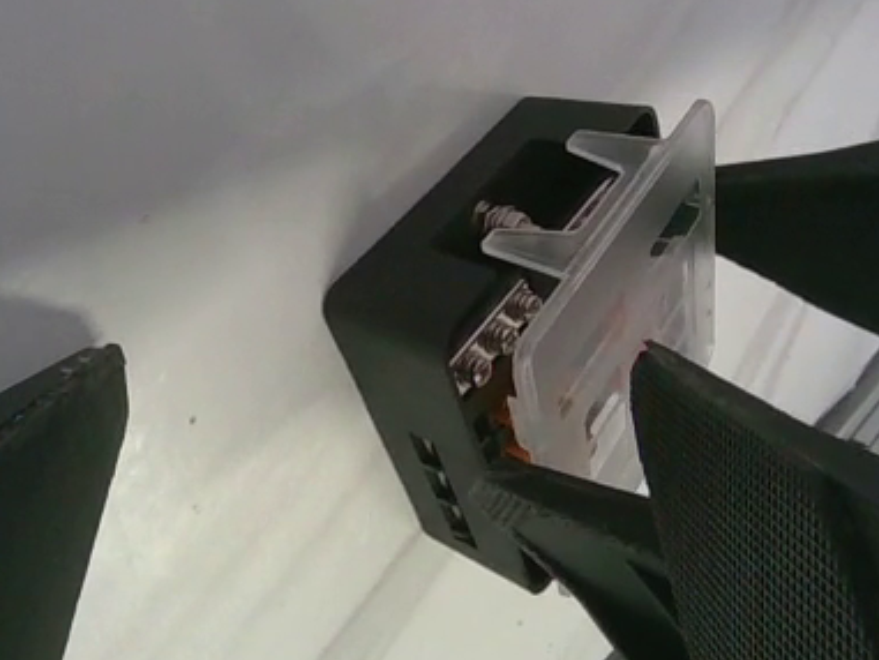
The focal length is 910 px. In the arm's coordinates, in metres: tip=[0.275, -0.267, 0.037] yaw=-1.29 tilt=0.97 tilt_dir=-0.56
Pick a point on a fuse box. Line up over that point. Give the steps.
Fuse box: at (434, 340)
Spot straight below the gripper: (239, 303)
Offset right in the picture: about 0.022 m
Offset up in the picture: about -0.005 m
Picture right, in the arm's axes = (cos(yaw), sin(yaw)) = (cos(-1.29), sin(-1.29)) = (0.277, -0.961)
Picture up, in the arm's axes = (-sin(yaw), cos(yaw)) = (0.961, 0.277)
Move = offset right * picture right + offset up * picture up = 0.022 * (0.277, -0.961) + (-0.005) * (0.961, 0.277) = (0.001, -0.023) m
Target = tip + move = (0.275, -0.267) + (0.001, -0.023) = (0.276, -0.290) m
Length of the move = sqrt(0.001^2 + (-0.023)^2) = 0.023 m
Lined up to begin with (within 0.02 m)? 0.023 >= 0.02, so no
